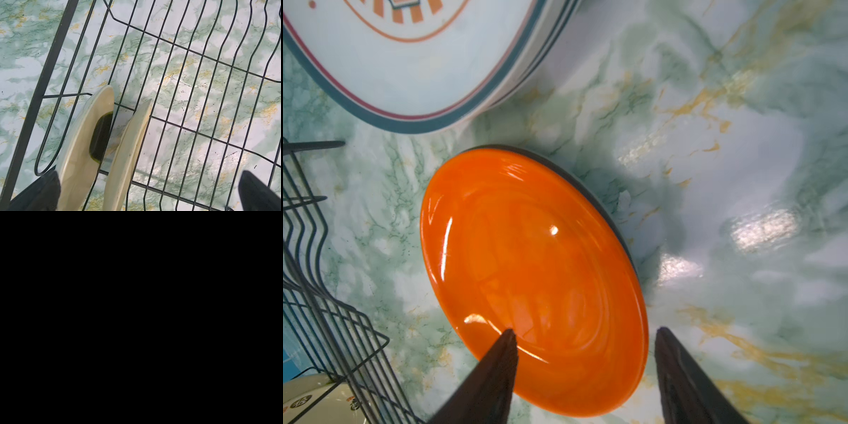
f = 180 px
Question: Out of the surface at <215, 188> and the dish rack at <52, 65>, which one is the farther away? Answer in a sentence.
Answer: That would be the surface at <215, 188>.

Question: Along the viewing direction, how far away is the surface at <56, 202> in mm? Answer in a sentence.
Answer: I'd estimate 98 millimeters.

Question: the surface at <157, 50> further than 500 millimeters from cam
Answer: nope

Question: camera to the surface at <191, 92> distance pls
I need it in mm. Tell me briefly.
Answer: 314 millimeters or so.

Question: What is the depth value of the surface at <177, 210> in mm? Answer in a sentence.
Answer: The camera is 334 millimeters from the surface at <177, 210>.

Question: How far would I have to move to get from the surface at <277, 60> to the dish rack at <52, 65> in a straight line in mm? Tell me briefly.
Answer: Straight line: 360 millimeters.

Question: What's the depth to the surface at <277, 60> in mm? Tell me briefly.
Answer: 314 millimeters or so.

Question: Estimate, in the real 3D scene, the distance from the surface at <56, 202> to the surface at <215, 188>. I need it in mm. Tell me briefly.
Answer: Approximately 293 millimeters.

